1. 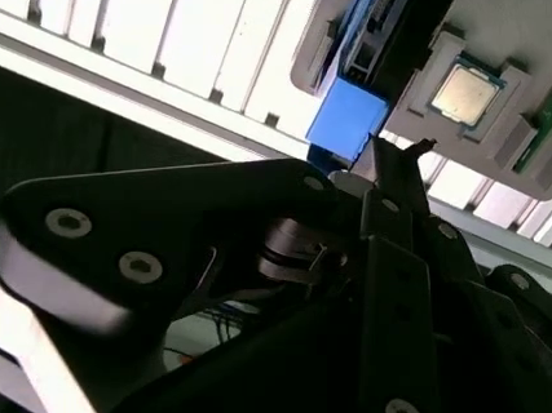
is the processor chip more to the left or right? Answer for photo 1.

Right.

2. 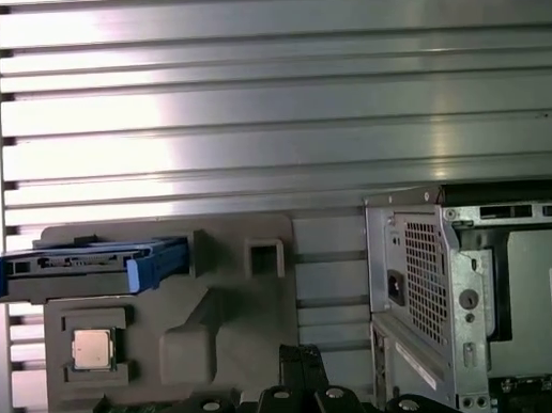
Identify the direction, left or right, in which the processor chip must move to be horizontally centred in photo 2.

Right.

